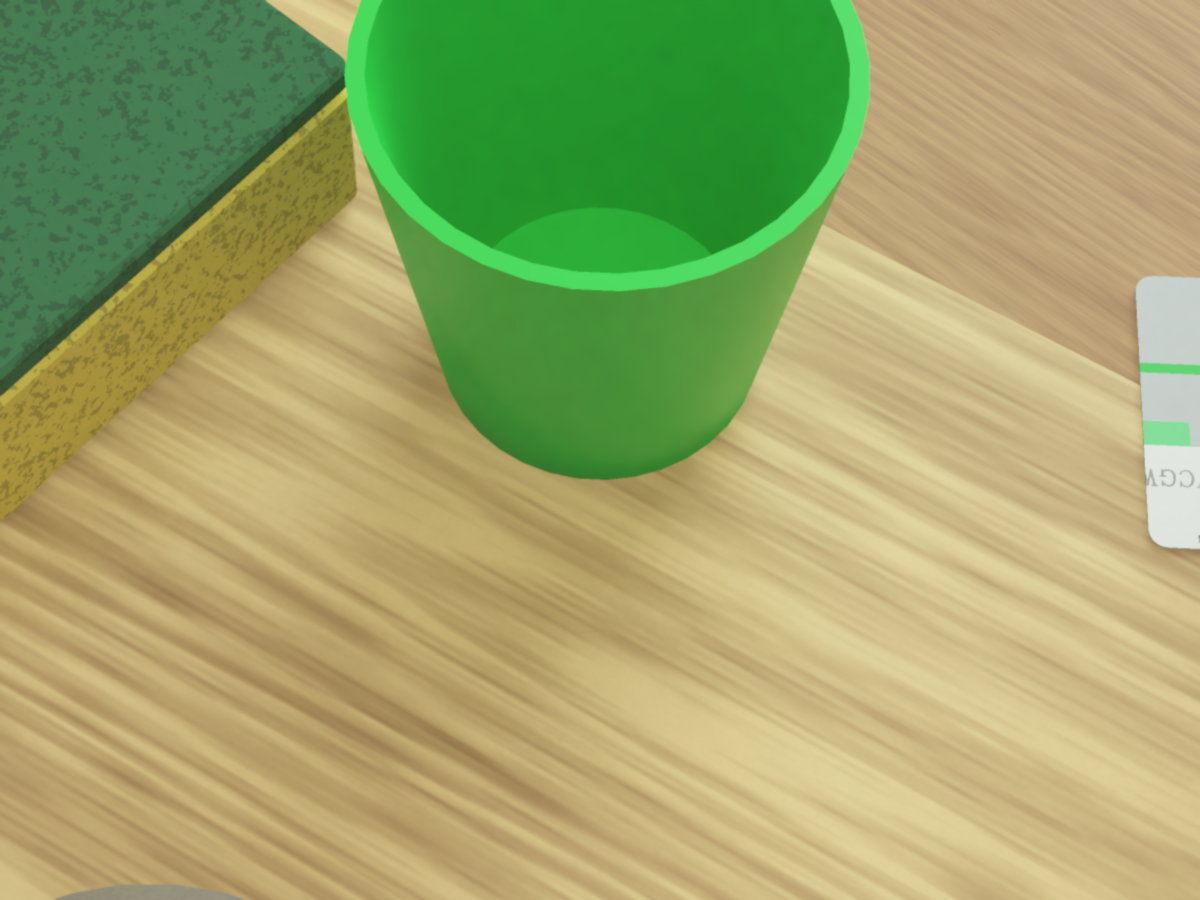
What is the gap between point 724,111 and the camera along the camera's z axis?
51.4 cm

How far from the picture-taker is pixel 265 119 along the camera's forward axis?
508 mm

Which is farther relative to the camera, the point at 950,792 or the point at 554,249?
the point at 554,249

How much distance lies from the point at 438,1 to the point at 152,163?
0.056m

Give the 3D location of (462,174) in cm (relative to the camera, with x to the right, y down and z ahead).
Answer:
(-2.3, -4.7, 51.9)

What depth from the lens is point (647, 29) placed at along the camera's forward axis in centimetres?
50.8

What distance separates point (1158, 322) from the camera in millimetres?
538

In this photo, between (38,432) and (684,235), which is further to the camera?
(684,235)

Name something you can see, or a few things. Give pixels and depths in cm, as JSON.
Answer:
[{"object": "cup", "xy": [605, 190], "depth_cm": 54.0}]

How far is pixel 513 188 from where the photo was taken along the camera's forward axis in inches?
20.98

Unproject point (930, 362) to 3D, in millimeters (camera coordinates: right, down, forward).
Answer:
(58, -15, 534)

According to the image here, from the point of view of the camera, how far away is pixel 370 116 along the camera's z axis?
461mm

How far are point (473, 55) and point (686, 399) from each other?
0.219 feet

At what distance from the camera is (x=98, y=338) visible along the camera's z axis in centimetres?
50.2

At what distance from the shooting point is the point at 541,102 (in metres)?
0.520

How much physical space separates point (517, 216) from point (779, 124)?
5.9cm

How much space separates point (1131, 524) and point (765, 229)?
0.104 metres
